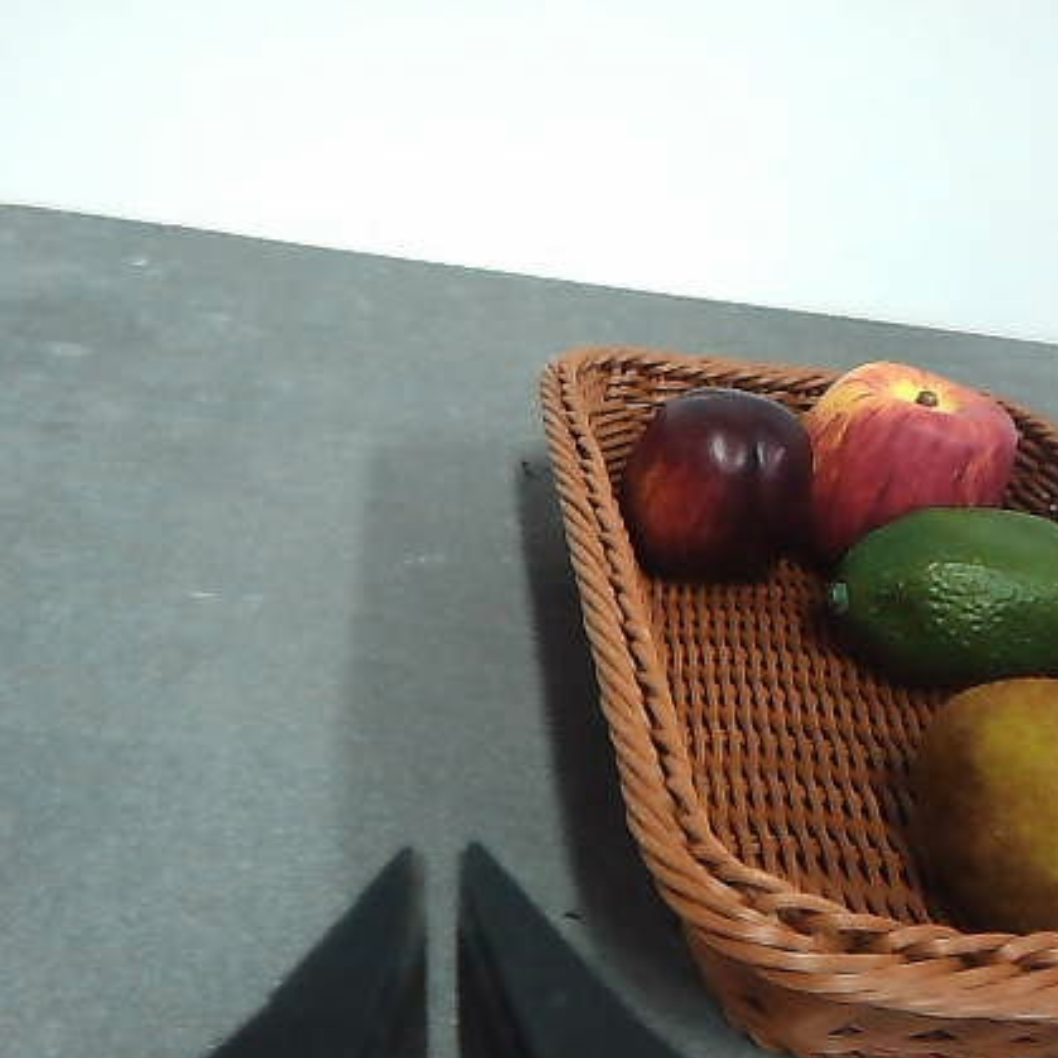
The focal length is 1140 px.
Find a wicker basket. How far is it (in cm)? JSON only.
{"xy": [766, 948], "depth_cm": 20.1}
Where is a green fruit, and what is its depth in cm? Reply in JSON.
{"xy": [970, 592], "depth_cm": 33.3}
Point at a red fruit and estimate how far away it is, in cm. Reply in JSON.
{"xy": [912, 448], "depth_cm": 37.0}
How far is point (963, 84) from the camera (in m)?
0.653
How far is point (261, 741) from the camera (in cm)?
31.1
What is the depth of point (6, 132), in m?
0.662
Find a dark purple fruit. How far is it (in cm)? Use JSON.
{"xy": [718, 486], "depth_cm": 36.7}
